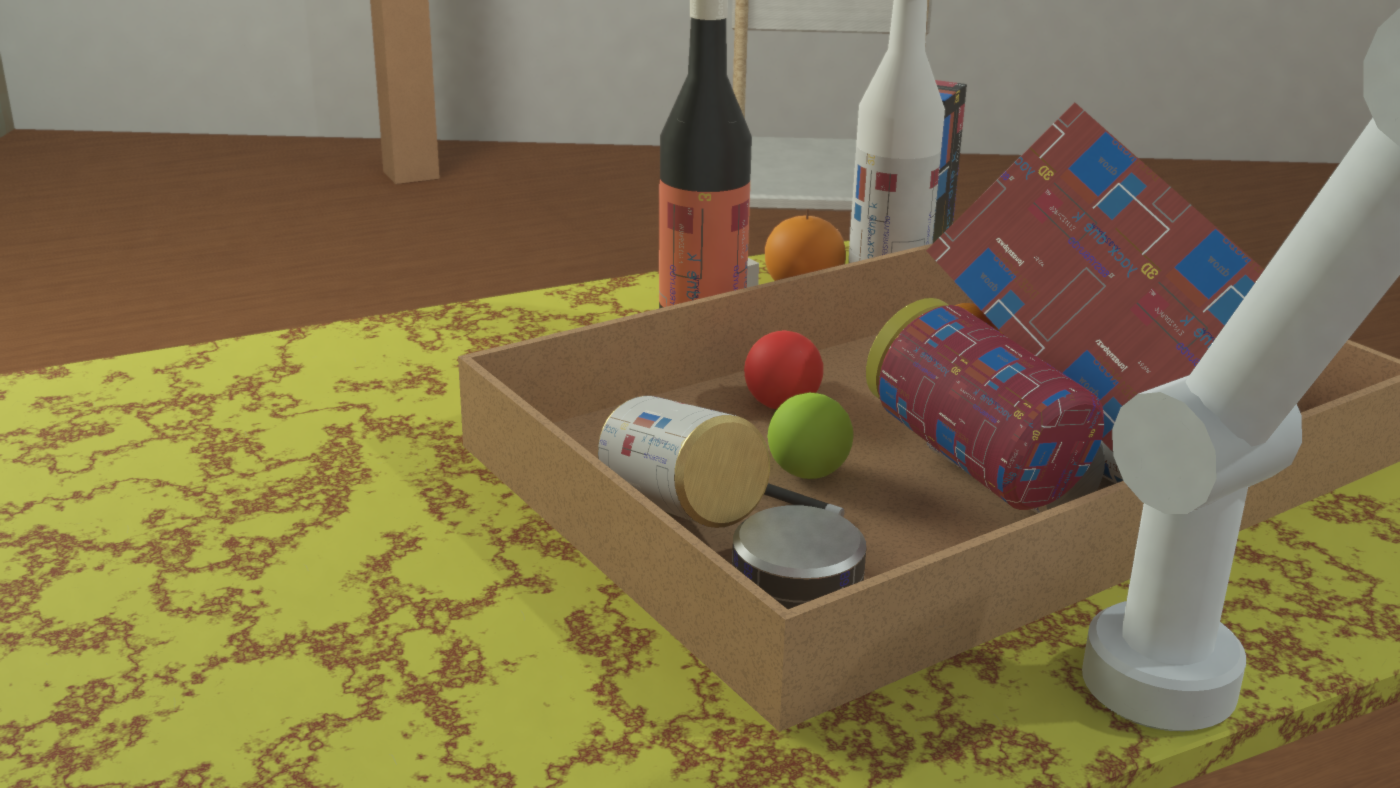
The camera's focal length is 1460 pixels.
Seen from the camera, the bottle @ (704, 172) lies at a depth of 118 centimetres.
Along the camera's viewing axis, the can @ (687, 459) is 92 centimetres out.
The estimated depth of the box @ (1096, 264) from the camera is 100 centimetres.
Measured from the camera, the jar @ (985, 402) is 93 centimetres away.
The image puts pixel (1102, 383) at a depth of 97 centimetres.
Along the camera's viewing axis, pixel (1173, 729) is 81 centimetres out.
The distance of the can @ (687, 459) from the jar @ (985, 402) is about 19 centimetres.
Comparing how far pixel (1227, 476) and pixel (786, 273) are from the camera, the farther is pixel (786, 273).
